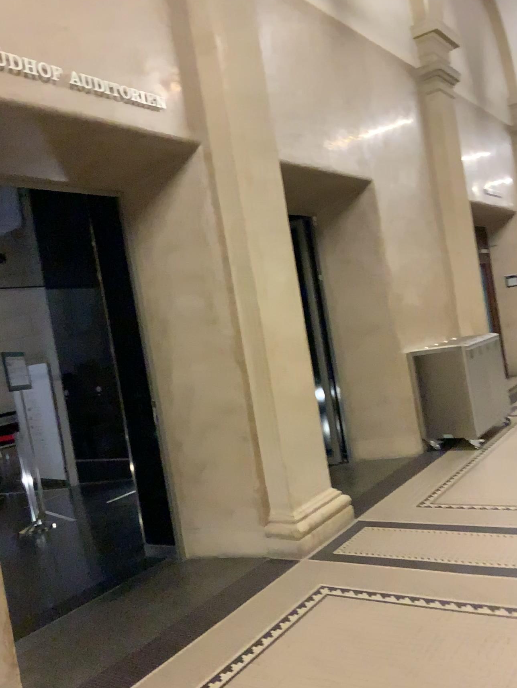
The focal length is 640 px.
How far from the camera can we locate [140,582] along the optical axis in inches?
160

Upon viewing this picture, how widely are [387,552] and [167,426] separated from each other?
5.40 feet

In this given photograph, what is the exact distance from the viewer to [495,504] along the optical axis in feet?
14.4

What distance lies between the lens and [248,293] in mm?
4206

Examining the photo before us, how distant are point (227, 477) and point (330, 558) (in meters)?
0.85

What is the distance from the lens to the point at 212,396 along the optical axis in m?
4.28

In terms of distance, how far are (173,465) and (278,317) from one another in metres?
1.24

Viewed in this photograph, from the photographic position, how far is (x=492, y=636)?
2.75 m

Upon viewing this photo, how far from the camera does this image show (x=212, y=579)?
154 inches

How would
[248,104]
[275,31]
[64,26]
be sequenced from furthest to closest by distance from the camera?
[275,31] > [248,104] > [64,26]

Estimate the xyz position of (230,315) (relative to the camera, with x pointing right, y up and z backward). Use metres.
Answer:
(-0.18, 0.19, -4.21)

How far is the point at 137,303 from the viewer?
14.4 ft

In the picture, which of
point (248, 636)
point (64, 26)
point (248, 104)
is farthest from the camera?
point (248, 104)

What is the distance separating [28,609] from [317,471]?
6.62 ft

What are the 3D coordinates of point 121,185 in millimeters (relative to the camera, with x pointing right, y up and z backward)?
(-900, 1048, -4249)

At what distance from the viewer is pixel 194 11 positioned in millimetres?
4172

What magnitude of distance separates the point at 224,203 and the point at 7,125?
143 cm

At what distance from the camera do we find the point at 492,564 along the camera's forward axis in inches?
137

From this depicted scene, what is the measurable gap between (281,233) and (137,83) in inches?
53.1

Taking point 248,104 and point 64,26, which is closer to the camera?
point 64,26

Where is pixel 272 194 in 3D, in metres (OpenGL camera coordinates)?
(0.10, 1.02, -4.38)

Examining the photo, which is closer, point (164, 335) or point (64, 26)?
point (64, 26)
